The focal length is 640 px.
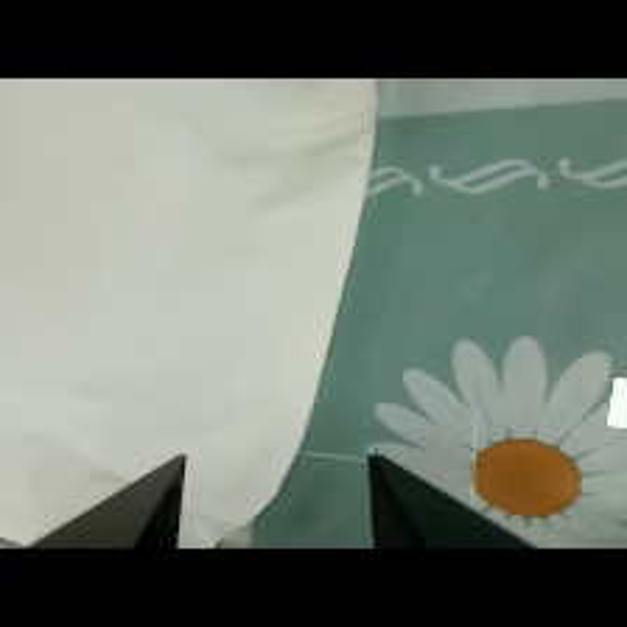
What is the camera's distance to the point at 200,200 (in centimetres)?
22.6

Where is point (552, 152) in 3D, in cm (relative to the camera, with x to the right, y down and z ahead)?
(7.7, -5.4, 17.7)

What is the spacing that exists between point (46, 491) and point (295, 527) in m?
0.15

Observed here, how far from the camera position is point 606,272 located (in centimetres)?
18.9

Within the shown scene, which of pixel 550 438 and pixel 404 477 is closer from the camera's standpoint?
pixel 404 477

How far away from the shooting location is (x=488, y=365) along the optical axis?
0.716 feet

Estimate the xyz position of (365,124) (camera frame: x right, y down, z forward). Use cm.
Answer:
(2.8, -6.7, 19.1)

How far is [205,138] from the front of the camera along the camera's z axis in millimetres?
212

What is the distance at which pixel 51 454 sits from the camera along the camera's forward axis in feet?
1.12

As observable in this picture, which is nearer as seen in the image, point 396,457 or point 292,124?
point 292,124

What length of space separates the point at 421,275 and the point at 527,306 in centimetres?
3.4

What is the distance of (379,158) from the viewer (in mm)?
195

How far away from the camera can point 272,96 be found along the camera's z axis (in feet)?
0.65

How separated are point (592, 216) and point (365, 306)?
2.95 inches

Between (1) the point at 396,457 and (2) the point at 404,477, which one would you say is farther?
(1) the point at 396,457

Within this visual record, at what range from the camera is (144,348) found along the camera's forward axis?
0.27 metres

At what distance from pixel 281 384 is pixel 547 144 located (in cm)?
12.9

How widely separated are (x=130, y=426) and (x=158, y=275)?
0.292 ft

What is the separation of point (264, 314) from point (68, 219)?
0.283ft

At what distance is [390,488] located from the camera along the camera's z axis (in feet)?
0.56

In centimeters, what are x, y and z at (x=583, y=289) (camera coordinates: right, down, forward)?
(9.4, -1.8, 19.3)
